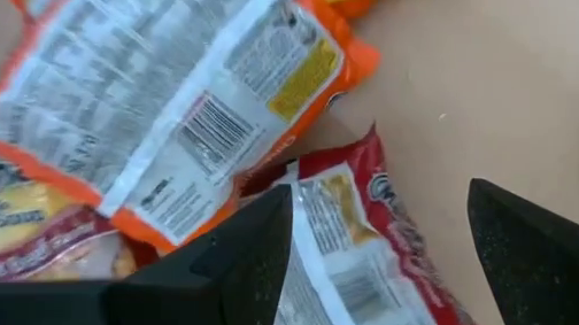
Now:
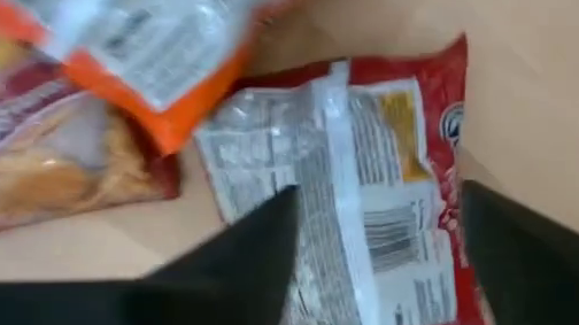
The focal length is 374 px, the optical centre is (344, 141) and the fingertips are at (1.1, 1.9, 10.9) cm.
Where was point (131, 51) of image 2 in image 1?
[156, 205]
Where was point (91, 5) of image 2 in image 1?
[133, 180]
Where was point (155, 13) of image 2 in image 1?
[171, 180]
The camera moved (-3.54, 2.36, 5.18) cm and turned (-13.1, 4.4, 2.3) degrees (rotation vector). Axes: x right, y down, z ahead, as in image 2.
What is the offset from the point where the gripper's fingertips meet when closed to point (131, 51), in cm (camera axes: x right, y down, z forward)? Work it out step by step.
In image 1: (156, 205)
Lens distortion: small
With the camera's turn undone = (156, 205) rotated by (13.1, -4.4, -2.3) degrees = (123, 128)
Parallax in y = 128 - 51 = 77 px
Pixels from centre = 128 - 141 = -13 px
Depth = (focal length · move down - pixels from centre · move ahead) / parallax = (374 · 2.36 - (-13) · 5.18) / 77 = (882.64 - (-67.34)) / 77 = 949.98 / 77 = 12.3 cm
Right of the camera = (x - centre x) · depth / focal length = (131 - 344) · 12.3 / 374 = -7.0 cm
Down from the camera = (y - centre y) · depth / focal length = (51 - 141) · 12.3 / 374 = -3.0 cm
From the fingertips = (right, down, depth) - fingertips = (-7.0, -3.0, 12.3) - (1.1, 1.9, 10.9) = (-8.1, -4.9, 1.4) cm
Would the fingertips close on that exact spot? no
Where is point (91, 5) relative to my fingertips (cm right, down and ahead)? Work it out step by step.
In image 1: (133, 180)
Lens distortion: small
With the camera's turn undone = (133, 180) rotated by (13.1, -4.4, -2.3) degrees = (93, 103)
Parallax in y = 103 - 5 = 98 px
Pixels from centre = 103 - 141 = -38 px
Depth = (focal length · move down - pixels from centre · move ahead) / parallax = (374 · 2.36 - (-38) · 5.18) / 98 = (882.64 - (-196.84)) / 98 = 1079.48 / 98 = 11.0 cm
Right of the camera = (x - centre x) · depth / focal length = (91 - 344) · 11.0 / 374 = -7.4 cm
Down from the camera = (y - centre y) · depth / focal length = (5 - 141) · 11.0 / 374 = -4.0 cm
From the fingertips = (right, down, depth) - fingertips = (-7.4, -4.0, 11.0) - (1.1, 1.9, 10.9) = (-8.5, -5.9, 0.1) cm
Would the fingertips close on that exact spot? no
